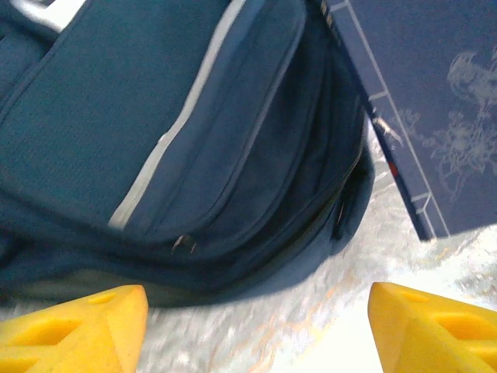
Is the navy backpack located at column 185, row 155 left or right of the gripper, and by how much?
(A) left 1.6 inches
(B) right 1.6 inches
A
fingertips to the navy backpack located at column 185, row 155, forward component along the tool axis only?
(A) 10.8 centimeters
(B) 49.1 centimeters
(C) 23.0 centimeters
A
